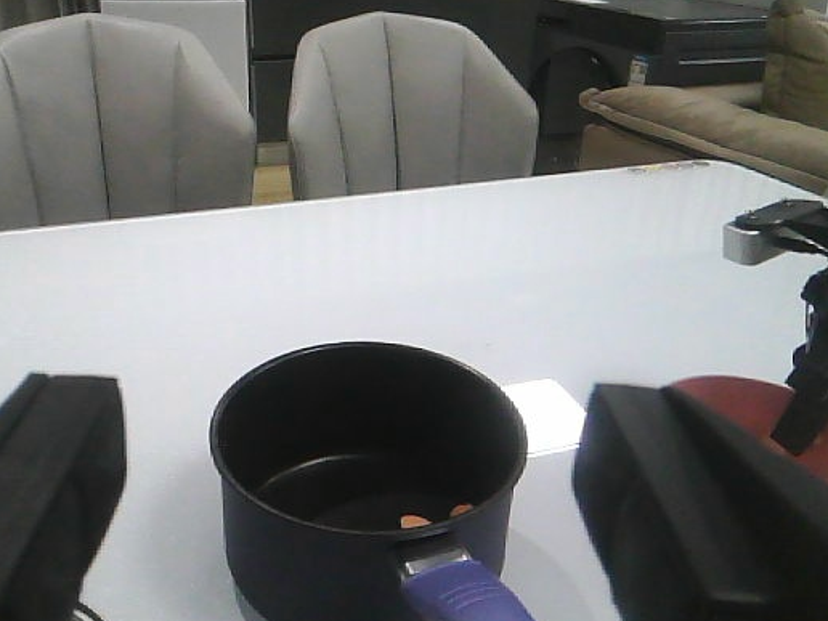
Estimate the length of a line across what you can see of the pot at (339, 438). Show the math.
Actual size ≈ 14.8 cm
Edge pixels: (225, 538), (511, 497)
Size in pixels = √((511 - 225)² + (538 - 497)²) = 289 px
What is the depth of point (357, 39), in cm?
144.3
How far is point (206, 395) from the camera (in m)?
0.600
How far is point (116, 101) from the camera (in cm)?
135.2
